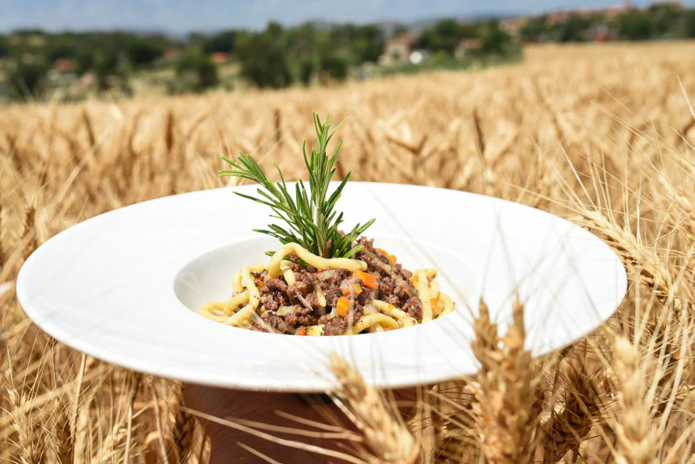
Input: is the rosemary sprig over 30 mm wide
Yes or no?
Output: yes
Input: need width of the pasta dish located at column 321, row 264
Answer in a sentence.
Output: The true width of the pasta dish located at column 321, row 264 is 117 mm.
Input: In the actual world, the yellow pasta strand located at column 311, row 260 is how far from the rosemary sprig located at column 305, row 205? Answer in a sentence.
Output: A straight line from the yellow pasta strand located at column 311, row 260 to the rosemary sprig located at column 305, row 205 would be 30 mm long.
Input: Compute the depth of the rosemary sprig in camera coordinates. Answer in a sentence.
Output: The camera is separated from the rosemary sprig by 422 mm.
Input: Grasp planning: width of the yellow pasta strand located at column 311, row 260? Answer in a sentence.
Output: From the image, the width of the yellow pasta strand located at column 311, row 260 is estimated at 6 mm.
